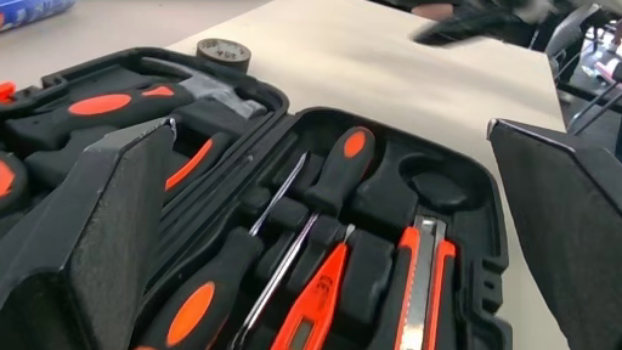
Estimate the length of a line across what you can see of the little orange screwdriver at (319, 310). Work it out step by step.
Actual size: about 1.7 cm
Edges: (298, 299), (333, 317)
Apparent size = sqrt((333 - 298)^2 + (317 - 299)^2) = 39 px
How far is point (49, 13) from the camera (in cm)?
47.2
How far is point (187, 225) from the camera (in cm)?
22.0
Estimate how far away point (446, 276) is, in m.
0.236
